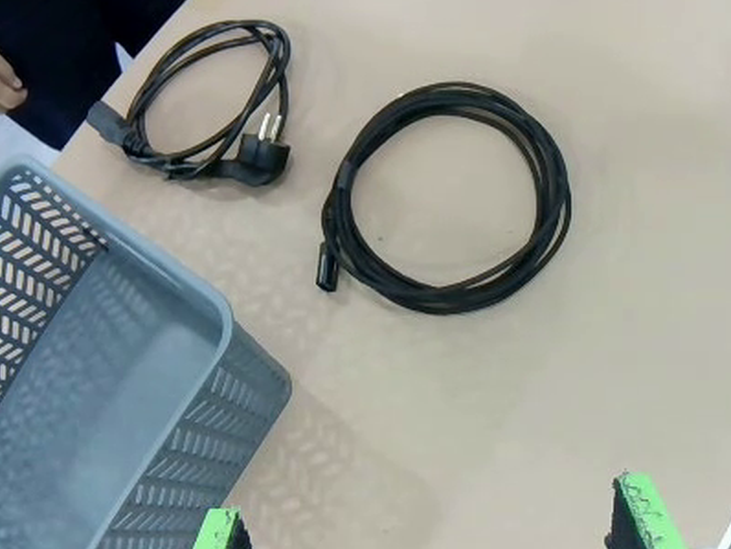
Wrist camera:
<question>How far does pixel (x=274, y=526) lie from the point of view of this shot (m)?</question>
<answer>Around 0.396 m.</answer>
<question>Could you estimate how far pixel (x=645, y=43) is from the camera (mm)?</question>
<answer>Around 473 mm.</answer>
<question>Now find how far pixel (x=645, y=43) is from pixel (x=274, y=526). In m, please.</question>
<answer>Around 0.450 m.</answer>
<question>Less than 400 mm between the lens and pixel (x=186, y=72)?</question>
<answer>Nope.</answer>
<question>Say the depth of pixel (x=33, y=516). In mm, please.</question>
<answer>Around 428 mm.</answer>
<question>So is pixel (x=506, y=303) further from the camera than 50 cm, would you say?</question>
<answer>Nope.</answer>
